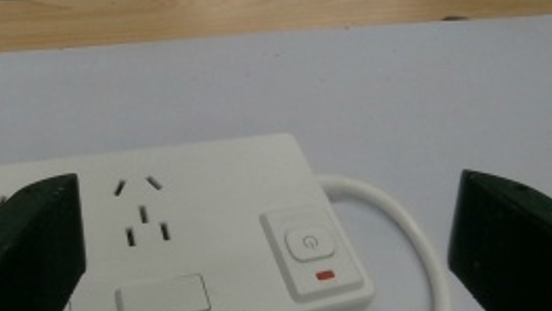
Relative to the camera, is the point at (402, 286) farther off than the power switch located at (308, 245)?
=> Yes
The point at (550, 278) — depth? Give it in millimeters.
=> I'd estimate 79 millimeters.
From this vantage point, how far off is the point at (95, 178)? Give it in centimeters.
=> About 17.3 centimeters.
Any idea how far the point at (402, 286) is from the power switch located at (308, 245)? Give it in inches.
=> The distance is about 2.2 inches.
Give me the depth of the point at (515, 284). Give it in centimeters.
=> It's roughly 8.7 centimeters from the lens.
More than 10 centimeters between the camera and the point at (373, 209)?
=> Yes
